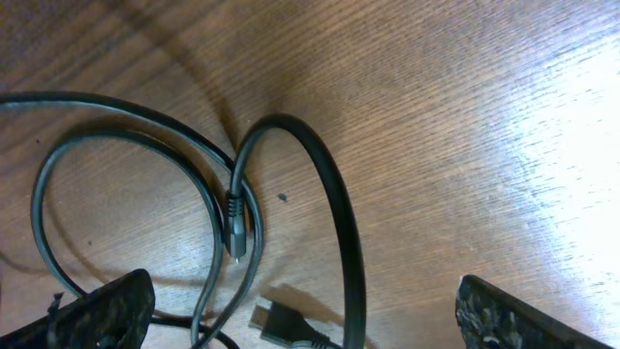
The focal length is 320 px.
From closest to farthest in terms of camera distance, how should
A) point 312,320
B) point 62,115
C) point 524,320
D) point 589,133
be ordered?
point 524,320, point 589,133, point 62,115, point 312,320

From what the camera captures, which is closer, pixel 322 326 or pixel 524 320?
pixel 524 320

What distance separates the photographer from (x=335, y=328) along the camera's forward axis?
0.671 feet

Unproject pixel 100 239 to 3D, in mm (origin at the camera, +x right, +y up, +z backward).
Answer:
(-137, -44, -206)

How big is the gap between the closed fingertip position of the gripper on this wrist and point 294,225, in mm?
76

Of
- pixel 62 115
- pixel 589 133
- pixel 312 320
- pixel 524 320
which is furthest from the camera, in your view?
pixel 312 320

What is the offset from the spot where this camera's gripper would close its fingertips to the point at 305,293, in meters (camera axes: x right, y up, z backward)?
(-0.001, -0.039, -0.099)

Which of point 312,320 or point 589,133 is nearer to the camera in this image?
point 589,133

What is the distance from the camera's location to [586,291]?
0.515 ft

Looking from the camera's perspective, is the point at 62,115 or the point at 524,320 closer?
the point at 524,320

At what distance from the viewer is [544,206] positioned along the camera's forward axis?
5.51 inches

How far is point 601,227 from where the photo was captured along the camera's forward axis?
0.14 meters

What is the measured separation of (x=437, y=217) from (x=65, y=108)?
0.20 metres

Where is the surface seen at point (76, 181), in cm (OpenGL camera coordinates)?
(-13.8, -0.5, -18.5)

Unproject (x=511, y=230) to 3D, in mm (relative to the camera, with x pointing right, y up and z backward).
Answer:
(97, -27, -148)

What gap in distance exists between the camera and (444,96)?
12.6cm

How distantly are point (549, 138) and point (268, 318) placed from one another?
0.18 m

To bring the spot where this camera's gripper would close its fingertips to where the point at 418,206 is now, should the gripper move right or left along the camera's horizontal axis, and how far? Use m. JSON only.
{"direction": "right", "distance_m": 0.054}

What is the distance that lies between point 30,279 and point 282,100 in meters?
0.26

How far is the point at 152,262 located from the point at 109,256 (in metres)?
0.03

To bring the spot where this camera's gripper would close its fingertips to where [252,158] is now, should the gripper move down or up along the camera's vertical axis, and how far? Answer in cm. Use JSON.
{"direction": "up", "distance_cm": 4.2}

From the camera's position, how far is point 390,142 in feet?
0.46

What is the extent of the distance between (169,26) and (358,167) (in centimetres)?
10.3

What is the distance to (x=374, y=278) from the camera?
0.585 ft

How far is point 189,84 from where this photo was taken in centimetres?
14.3

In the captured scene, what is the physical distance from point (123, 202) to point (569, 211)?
0.23 m

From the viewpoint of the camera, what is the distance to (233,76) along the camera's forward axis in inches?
5.42
